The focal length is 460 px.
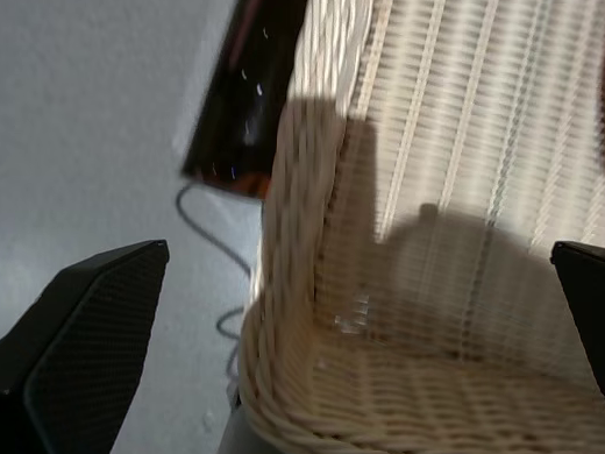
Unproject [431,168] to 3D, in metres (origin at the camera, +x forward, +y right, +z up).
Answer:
(0.210, 0.060, 0.027)

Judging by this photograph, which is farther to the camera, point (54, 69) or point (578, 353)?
point (54, 69)

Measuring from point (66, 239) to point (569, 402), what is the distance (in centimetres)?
52.7

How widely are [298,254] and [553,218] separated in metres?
0.134

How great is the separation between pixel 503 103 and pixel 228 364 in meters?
0.454

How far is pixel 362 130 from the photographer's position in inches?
8.43

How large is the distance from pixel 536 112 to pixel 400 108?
66mm

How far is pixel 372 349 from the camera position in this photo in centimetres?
21.9

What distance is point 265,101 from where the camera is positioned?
0.692ft

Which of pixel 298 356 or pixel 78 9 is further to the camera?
pixel 78 9

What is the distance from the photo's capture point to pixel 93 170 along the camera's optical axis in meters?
0.540

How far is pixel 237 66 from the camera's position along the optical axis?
212 millimetres

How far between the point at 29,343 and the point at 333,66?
12.9 centimetres

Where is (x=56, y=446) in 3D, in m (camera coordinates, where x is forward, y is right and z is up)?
(0.072, -0.038, -0.034)

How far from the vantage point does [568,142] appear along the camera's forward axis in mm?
216

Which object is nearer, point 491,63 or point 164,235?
point 491,63

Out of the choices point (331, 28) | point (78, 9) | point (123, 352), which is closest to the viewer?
point (123, 352)

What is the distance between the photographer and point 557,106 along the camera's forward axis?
0.699 ft

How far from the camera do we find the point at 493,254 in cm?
21.7

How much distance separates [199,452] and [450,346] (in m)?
0.450

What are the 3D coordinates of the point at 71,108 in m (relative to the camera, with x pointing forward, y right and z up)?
(0.536, -0.272, 0.140)

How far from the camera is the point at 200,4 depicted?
529mm

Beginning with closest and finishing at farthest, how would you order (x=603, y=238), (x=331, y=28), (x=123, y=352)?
1. (x=123, y=352)
2. (x=331, y=28)
3. (x=603, y=238)
